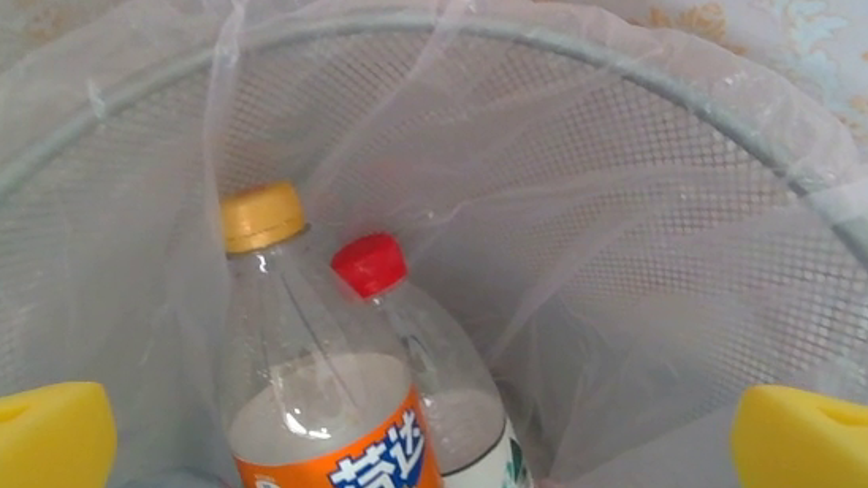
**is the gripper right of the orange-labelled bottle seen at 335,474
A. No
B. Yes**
B

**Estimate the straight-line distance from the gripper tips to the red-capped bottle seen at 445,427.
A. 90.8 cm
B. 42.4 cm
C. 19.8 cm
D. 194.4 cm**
C

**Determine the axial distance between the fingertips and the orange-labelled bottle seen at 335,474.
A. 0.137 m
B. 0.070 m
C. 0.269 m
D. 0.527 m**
B

